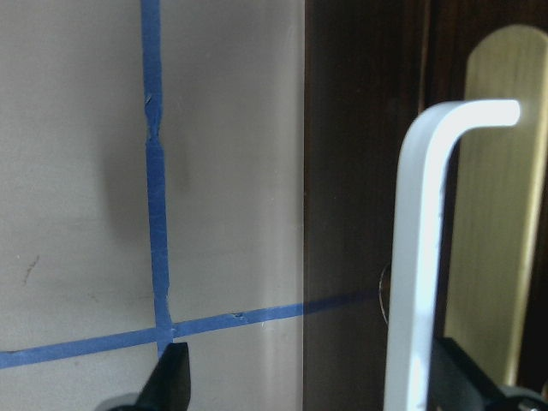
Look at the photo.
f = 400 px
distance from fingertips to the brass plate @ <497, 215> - 8.7 cm
